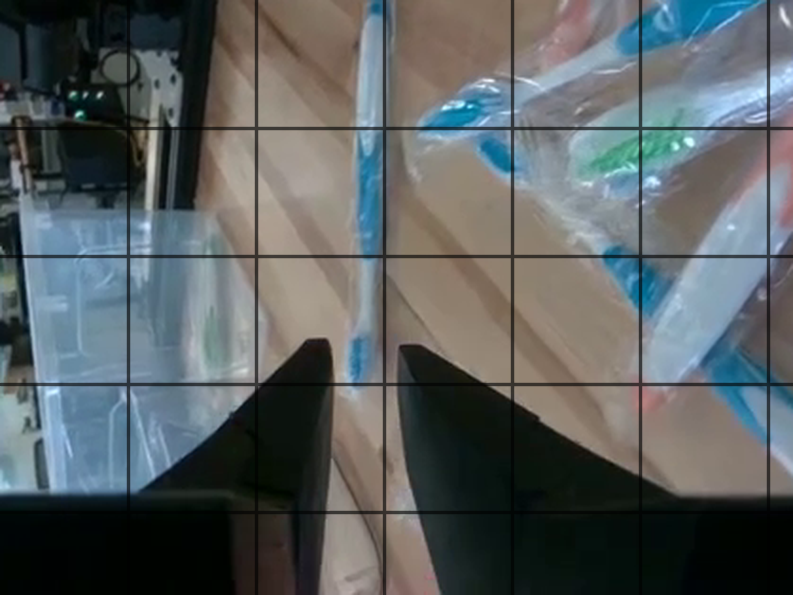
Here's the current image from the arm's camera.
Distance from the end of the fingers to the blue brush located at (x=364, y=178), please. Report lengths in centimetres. 17.9cm
